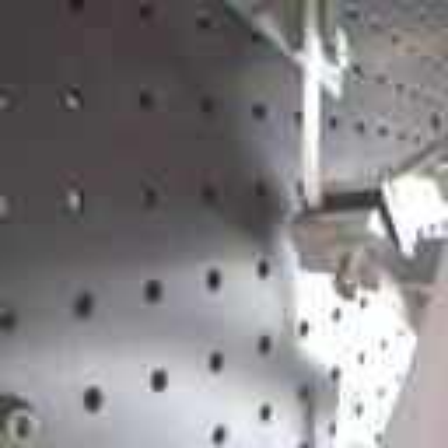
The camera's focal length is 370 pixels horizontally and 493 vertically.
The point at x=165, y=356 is 0.0 cm above the work surface.
